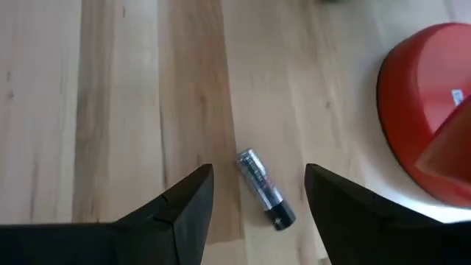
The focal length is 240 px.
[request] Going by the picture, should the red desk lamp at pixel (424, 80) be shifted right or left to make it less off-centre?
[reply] left
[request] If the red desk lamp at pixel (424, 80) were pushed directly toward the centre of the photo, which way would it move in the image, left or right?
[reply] left
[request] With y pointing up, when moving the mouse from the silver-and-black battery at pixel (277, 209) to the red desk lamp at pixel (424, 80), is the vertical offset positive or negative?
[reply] positive
